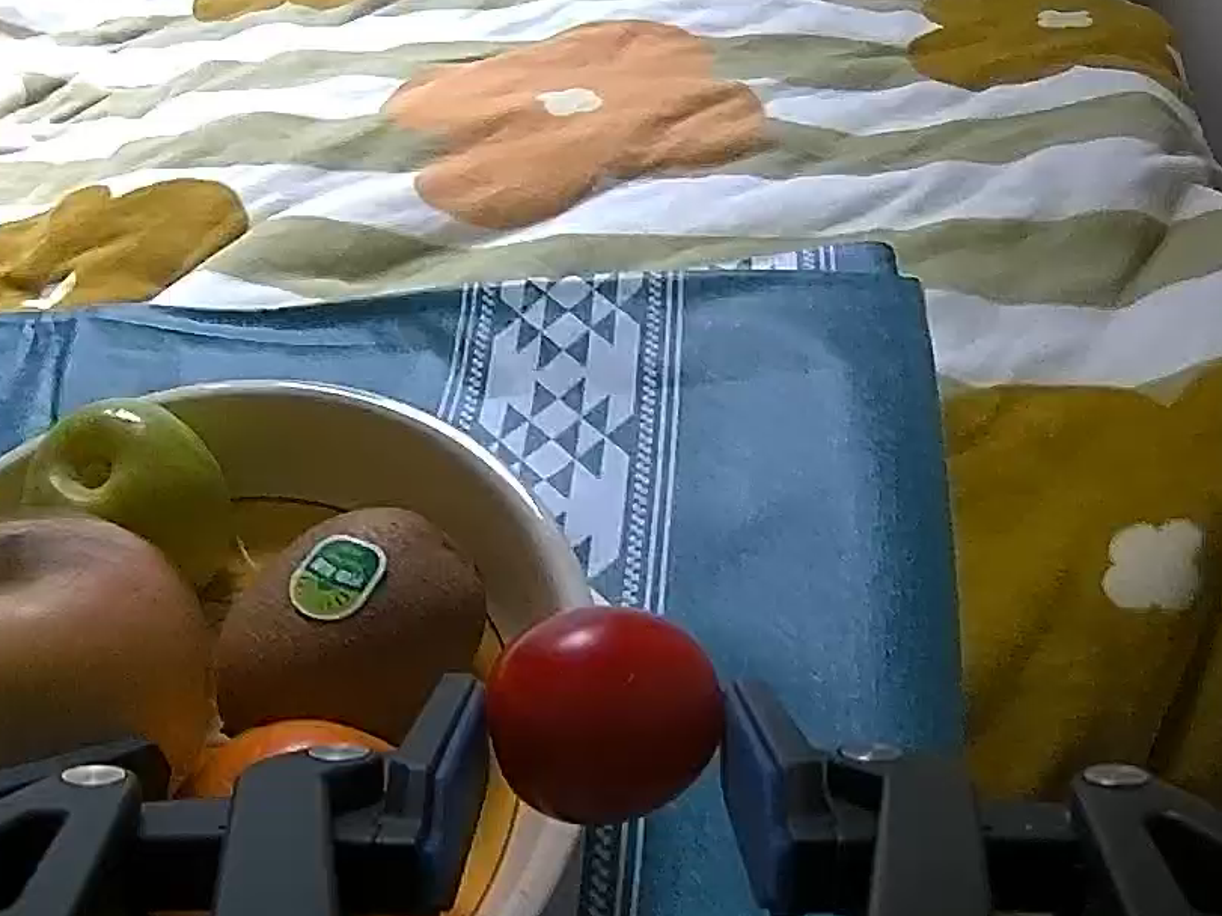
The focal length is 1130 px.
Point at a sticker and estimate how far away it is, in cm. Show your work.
Location: (341, 574)
Edge pixels: (306, 618), (366, 539)
Size in pixels = √((366 - 306)² + (618 - 539)²) = 99 px
True size ≈ 2.1 cm
Depth = focal length × true size / size in pixels = 1130 × 2.1 / 99 = 24.0 cm
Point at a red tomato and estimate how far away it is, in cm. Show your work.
Location: (600, 704)
Edge pixels: (571, 610), (639, 815)
Size in pixels = √((639 - 571)² + (815 - 610)²) = 216 px
True size ≈ 2.8 cm
Depth = focal length × true size / size in pixels = 1130 × 2.8 / 216 = 14.6 cm
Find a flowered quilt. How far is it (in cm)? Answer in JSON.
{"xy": [618, 77], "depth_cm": 85.5}
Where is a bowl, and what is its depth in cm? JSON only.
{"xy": [299, 452], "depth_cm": 29.3}
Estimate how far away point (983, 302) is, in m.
0.625
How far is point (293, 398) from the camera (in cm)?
28.9
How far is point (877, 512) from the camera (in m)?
0.277
